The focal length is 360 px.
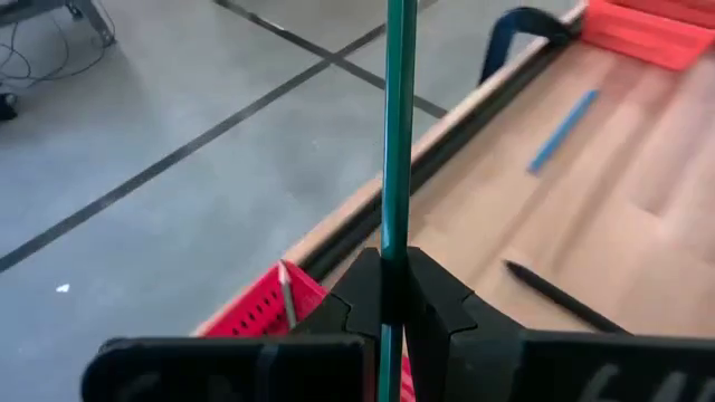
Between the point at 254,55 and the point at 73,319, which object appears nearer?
the point at 73,319

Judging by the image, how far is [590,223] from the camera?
325 mm

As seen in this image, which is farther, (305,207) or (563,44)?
(305,207)

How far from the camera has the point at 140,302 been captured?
4.065 ft

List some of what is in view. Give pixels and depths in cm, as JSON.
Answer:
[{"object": "thin green pencil", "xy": [398, 123], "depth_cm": 8.6}]

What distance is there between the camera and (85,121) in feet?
6.100

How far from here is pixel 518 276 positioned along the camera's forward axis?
29.9 centimetres

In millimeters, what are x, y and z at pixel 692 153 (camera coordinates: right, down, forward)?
(340, -51, 366)

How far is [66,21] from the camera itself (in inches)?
97.85

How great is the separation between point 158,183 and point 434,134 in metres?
1.521

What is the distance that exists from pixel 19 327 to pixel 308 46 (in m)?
1.865

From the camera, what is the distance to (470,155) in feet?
1.261

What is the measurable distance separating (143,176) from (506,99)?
1.635 meters

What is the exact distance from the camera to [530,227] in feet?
1.072

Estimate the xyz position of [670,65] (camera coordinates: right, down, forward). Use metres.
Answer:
(0.385, -0.172, 0.443)

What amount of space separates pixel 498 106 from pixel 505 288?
0.227m

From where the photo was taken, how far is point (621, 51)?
1.543 ft

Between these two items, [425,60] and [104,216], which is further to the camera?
[425,60]
